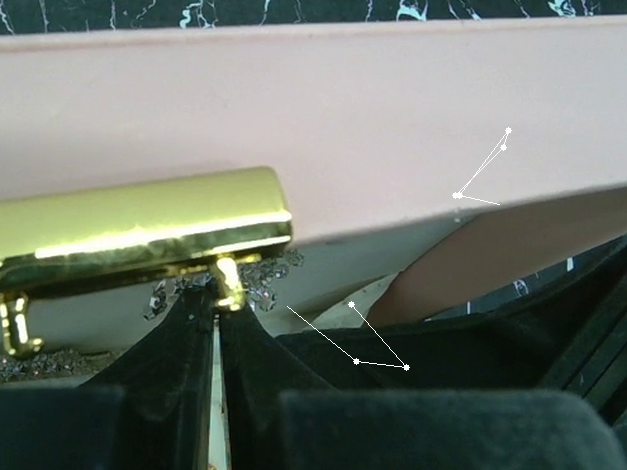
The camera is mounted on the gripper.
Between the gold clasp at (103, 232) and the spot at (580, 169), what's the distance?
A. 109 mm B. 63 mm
A
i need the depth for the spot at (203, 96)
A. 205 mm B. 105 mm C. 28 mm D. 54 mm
B
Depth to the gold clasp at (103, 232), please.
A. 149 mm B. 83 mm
B
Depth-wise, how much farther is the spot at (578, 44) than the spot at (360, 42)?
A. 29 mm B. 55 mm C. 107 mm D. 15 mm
A
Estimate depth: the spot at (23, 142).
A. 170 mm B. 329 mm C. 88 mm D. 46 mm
C
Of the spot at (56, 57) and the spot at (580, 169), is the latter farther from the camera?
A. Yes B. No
A
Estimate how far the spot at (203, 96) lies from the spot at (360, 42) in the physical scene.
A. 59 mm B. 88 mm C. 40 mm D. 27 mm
C
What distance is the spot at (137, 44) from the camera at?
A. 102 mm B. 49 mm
A
